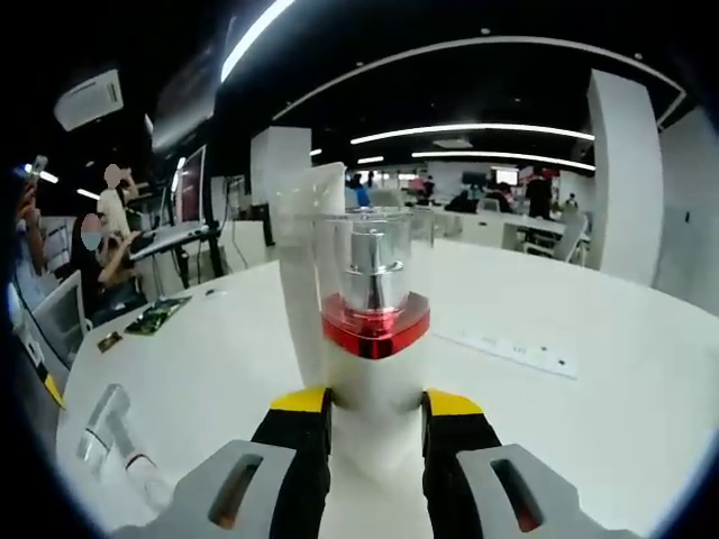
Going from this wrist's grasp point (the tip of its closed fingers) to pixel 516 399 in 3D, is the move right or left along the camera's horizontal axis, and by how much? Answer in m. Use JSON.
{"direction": "right", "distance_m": 0.125}

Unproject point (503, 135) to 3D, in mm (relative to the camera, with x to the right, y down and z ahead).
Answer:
(2783, -3164, 3846)

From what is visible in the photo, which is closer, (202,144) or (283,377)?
(283,377)

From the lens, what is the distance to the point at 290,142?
154.92 inches

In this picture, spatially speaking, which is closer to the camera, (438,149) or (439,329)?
(439,329)

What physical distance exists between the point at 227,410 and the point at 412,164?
5.44 meters

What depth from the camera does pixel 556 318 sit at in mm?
306

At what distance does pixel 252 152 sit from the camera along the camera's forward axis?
394.3cm

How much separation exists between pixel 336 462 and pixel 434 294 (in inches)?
12.92

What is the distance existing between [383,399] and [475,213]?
239.3 centimetres

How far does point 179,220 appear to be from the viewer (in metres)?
0.64

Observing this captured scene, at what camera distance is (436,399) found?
0.09 meters

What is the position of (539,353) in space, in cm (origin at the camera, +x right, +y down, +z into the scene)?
(20.7, 8.9, 23.5)

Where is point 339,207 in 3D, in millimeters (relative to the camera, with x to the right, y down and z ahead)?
(-16, -35, 105)

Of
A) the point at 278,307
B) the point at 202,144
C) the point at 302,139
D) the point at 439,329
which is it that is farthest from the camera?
the point at 302,139

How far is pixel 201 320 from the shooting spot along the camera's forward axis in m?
0.33

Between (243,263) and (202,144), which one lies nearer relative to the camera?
(202,144)

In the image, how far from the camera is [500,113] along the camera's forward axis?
2.93 m

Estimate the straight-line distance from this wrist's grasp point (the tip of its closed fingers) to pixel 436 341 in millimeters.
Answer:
170

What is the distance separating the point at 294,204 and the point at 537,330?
34.3 centimetres

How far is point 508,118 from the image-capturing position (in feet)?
9.86

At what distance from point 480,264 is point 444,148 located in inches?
199.89

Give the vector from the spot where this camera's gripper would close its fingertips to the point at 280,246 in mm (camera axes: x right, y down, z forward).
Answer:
(-66, -76, 1)

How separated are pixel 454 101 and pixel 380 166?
7.859 feet

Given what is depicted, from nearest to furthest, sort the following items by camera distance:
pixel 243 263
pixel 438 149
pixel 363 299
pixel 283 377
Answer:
pixel 363 299 → pixel 283 377 → pixel 243 263 → pixel 438 149

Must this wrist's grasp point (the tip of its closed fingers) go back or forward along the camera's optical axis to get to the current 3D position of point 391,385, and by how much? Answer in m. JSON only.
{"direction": "back", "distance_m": 0.041}

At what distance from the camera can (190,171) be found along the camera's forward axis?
0.52 m
